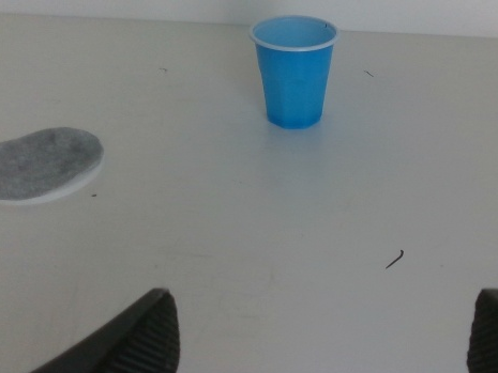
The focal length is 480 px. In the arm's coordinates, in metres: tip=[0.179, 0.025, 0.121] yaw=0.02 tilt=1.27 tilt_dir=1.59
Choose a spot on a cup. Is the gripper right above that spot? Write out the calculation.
Cup: at (293, 39)
Where the gripper would land: below the image
Gap right in the image ≈ -0.016 m
Gap up in the image ≈ 0.337 m
Image right, in the arm's axes = (cos(yaw), sin(yaw)) = (cos(0.02), sin(0.02)) = (1.000, 0.020)
Image up, in the arm's axes = (-sin(yaw), cos(yaw)) = (-0.020, 1.000)
Move = gap right × image right + gap up × image up = -0.016 × (1.000, 0.020) + 0.337 × (-0.020, 1.000) = (-0.023, 0.337) m
New position = tip + move = (0.179, 0.025) + (-0.023, 0.337) = (0.156, 0.362) m
Length of the move = √((-0.023)² + 0.337²) = 0.338 m
Lined up (within 0.02 m)? 0.338 ≥ 0.02, so no
